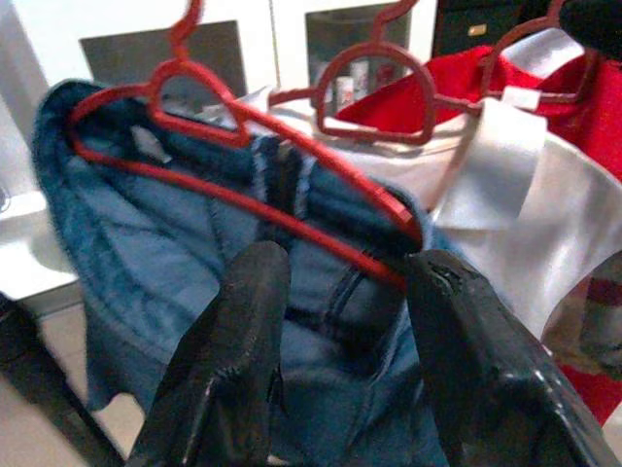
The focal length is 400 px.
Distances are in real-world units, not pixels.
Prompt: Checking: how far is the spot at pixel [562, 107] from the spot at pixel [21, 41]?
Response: 646 millimetres

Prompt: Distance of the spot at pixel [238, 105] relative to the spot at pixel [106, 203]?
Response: 102 millimetres

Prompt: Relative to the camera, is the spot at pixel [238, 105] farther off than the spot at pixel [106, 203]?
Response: no

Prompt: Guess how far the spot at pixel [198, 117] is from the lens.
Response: 206 millimetres

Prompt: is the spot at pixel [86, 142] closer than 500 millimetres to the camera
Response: yes

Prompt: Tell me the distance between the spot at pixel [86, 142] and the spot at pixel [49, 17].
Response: 424 millimetres

